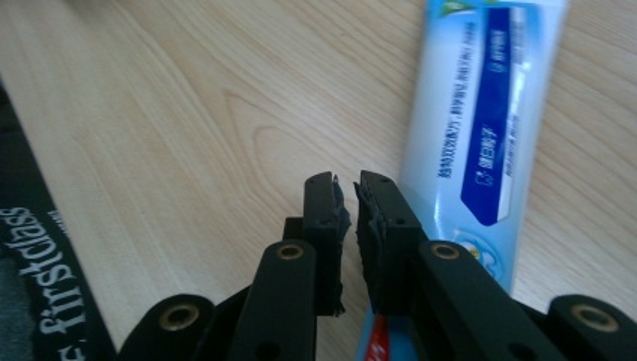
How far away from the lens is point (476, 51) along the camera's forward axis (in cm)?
12.2

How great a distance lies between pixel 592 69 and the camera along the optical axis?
13.6 cm

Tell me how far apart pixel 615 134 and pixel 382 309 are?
4.70 inches

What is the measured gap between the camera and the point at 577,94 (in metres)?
0.133

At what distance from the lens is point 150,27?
0.653ft

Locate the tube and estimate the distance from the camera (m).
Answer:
(481,113), 0.111 m

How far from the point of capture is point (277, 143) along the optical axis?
0.491ft

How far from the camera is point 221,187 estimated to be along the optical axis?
0.146 meters

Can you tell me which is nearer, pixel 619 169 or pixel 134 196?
pixel 619 169

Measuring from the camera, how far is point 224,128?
15.9 cm

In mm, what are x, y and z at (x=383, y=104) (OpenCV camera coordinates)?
(30, -34, 148)

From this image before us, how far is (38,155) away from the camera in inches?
6.89

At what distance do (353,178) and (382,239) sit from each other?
62 mm

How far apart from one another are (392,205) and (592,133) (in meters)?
0.102

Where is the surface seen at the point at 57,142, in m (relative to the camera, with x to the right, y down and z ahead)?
(-0.141, -0.021, 0.176)

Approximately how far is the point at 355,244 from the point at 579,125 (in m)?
0.101

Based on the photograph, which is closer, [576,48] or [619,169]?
[619,169]

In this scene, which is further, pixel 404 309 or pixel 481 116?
pixel 481 116
